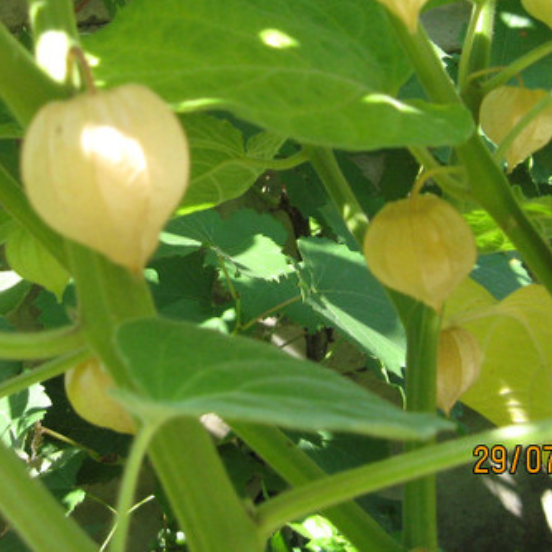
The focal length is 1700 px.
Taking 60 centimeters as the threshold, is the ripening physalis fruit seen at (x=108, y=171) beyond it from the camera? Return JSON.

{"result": false}

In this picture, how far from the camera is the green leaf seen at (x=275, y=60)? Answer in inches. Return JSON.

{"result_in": 16.9}

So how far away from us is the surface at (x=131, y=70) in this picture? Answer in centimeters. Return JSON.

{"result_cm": 42.9}

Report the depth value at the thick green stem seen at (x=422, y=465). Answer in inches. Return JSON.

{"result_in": 15.2}

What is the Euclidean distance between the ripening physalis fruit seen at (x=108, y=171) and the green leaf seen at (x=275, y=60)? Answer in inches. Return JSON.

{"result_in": 3.2}

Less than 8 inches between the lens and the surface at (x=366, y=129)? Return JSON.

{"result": false}

